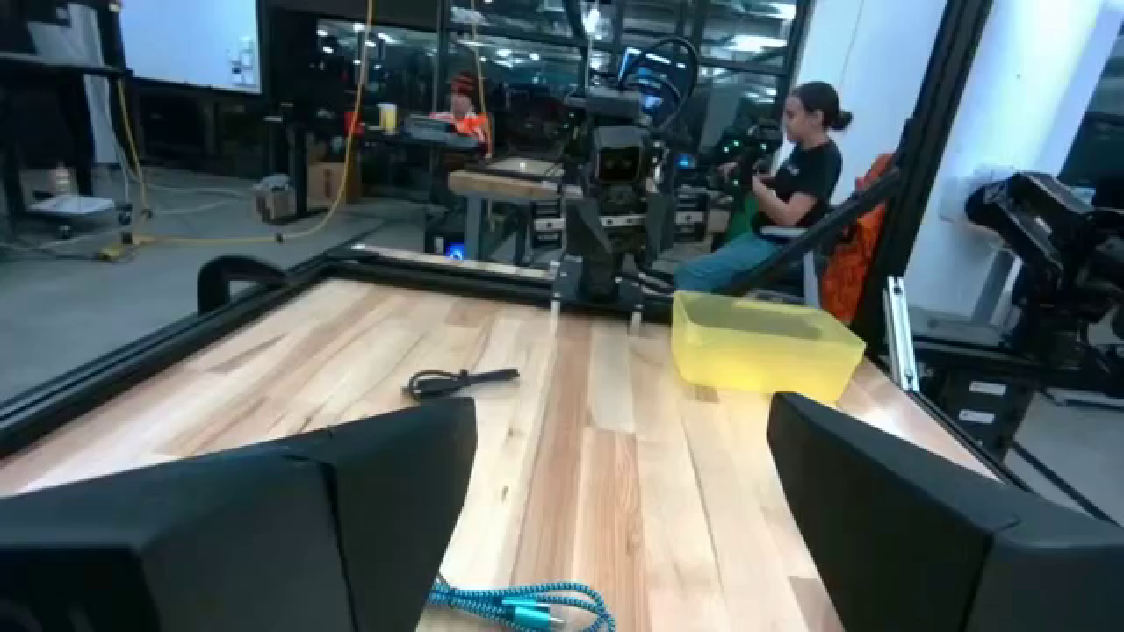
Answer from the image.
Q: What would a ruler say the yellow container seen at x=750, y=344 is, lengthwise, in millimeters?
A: 190 mm
